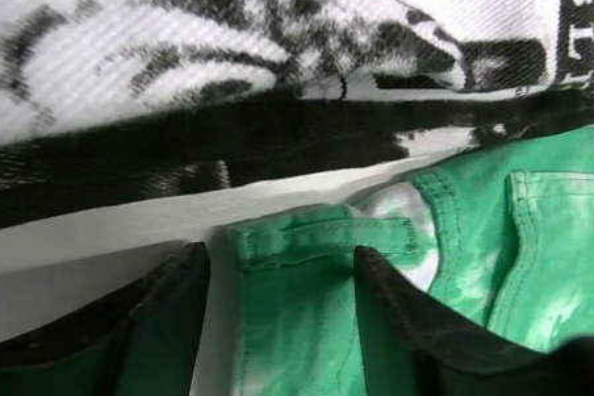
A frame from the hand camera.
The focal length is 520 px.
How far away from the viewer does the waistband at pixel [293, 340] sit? 154 mm.
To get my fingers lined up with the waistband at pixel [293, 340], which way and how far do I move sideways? Right by 5 mm.
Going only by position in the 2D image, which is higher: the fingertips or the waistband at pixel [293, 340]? The fingertips.
